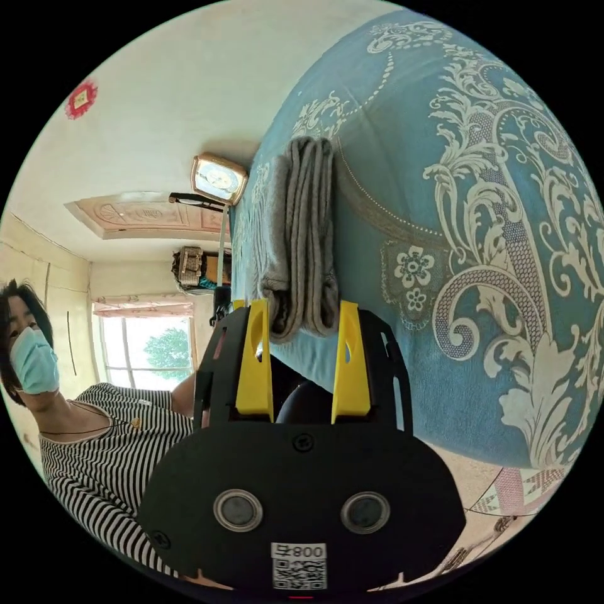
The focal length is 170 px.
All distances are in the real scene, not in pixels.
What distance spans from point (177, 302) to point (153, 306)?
431mm

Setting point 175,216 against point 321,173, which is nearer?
point 321,173

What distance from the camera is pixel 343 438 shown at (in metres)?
0.045

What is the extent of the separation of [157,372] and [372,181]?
3.904 m

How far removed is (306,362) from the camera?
284 millimetres

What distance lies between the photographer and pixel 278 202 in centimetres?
19.4

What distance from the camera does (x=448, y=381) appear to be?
0.318ft

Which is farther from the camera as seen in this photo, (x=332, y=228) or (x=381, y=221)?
(x=332, y=228)

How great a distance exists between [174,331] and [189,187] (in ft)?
8.594

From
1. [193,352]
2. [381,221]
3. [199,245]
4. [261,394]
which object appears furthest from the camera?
[193,352]

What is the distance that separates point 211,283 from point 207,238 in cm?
66.0

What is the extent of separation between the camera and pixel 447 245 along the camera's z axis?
105 mm

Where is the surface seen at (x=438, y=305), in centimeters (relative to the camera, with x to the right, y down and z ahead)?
(10.5, -0.1, 11.3)

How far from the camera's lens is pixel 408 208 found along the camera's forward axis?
13.3 centimetres

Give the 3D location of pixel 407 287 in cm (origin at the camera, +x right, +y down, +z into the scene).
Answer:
(9.1, -1.6, 13.7)

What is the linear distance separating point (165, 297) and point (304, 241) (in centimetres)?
316.3

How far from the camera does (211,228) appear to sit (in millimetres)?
1779

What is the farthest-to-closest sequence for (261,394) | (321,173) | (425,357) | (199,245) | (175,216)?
(199,245) → (175,216) → (321,173) → (425,357) → (261,394)

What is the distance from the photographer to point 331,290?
21.2 centimetres

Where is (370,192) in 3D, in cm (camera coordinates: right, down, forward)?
(7.8, -13.1, 16.9)

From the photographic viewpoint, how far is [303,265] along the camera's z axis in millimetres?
199

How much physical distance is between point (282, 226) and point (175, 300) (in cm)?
309.6

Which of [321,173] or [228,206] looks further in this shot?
[228,206]
